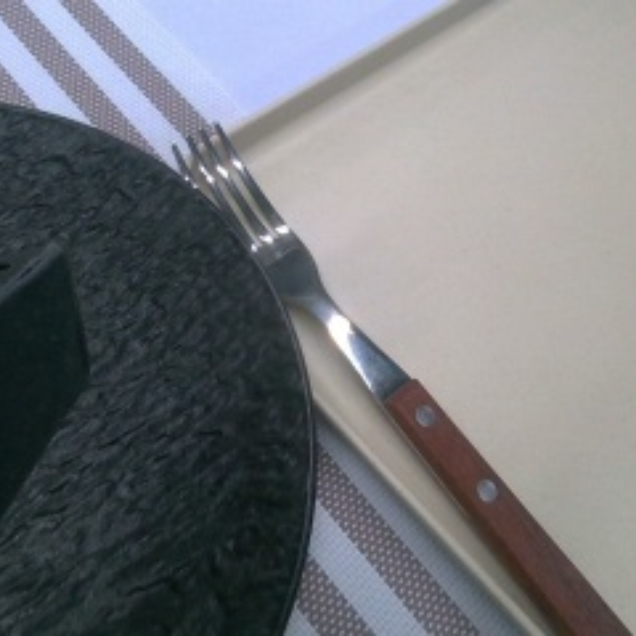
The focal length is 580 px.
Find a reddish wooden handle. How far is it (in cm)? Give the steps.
Position in the image: (547, 576)
Opposite edges: (482, 535), (521, 503)
Apparent size = √((521 - 482)² + (535 - 503)²) = 50 px
Actual size ≈ 1.4 cm
Depth = focal length × actual size / apparent size = 580 × 1.4 / 50 = 16.2 cm
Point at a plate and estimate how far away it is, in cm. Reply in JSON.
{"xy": [152, 533], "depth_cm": 14.3}
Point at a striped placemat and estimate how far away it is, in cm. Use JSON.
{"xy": [83, 59], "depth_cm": 21.4}
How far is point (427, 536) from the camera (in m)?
0.169
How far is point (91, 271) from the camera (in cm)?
16.8
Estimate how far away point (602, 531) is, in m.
0.174
